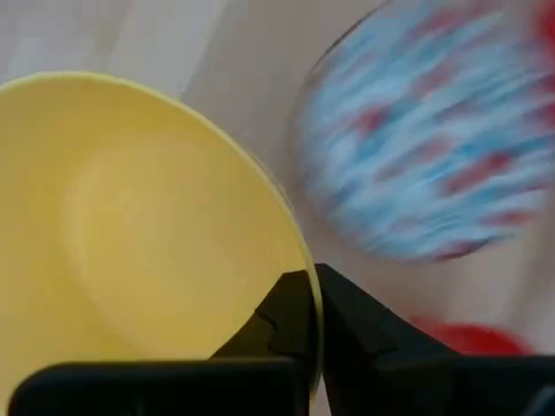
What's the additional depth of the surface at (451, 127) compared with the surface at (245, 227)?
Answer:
8.7 cm.
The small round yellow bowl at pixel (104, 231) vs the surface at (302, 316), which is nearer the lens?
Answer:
The surface at (302, 316).
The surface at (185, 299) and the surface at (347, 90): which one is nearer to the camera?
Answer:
The surface at (185, 299).
